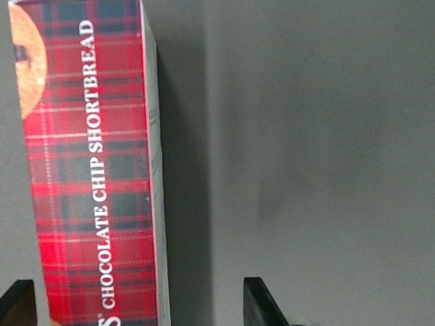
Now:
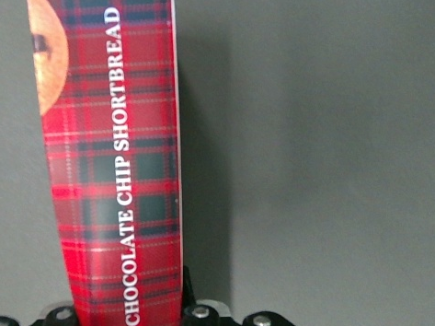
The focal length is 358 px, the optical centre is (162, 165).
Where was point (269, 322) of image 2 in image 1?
on the gripper
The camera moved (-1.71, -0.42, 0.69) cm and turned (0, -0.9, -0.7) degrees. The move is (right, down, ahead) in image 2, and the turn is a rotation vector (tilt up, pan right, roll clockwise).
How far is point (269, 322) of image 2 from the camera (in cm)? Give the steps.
Match in image 1: it moves with the camera, so can't triangulate
Estimated depth ≈ 10.6 cm
